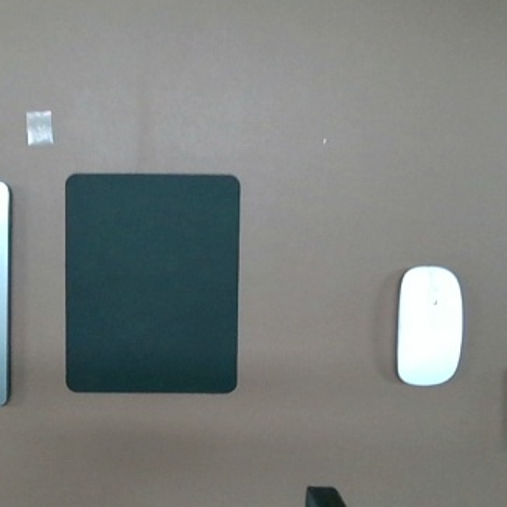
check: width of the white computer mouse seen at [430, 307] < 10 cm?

Yes.

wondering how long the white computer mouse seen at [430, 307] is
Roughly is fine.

The maximum extent of the white computer mouse seen at [430, 307] is roughly 11 cm.

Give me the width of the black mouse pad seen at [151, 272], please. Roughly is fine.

Width-wise, the black mouse pad seen at [151, 272] comes in at 16 cm.

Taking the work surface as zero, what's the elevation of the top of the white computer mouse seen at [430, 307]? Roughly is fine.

Measured up from the work surface, the highest point of the white computer mouse seen at [430, 307] is at 2 cm.

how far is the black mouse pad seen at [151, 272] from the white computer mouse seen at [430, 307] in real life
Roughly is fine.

distance from the white computer mouse seen at [430, 307] to the black mouse pad seen at [151, 272] is roughly 26 cm

